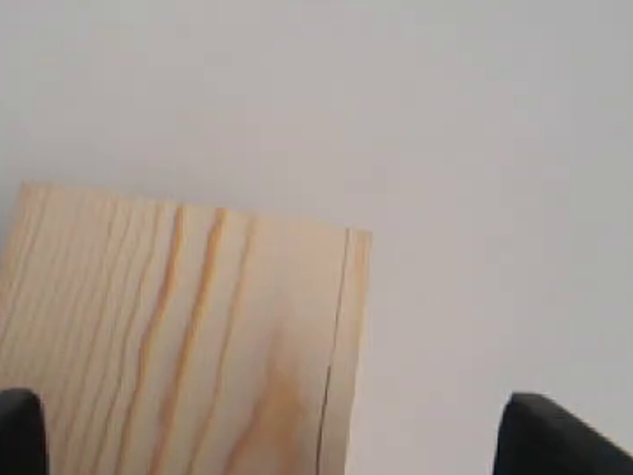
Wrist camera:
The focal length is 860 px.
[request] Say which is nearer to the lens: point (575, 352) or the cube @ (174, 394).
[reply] The cube @ (174, 394).
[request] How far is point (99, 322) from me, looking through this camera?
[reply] 6.6 in.
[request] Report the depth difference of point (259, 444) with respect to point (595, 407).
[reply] -3.5 in.
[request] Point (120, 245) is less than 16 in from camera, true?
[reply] Yes.
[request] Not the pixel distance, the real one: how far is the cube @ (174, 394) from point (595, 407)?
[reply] 5.3 in.
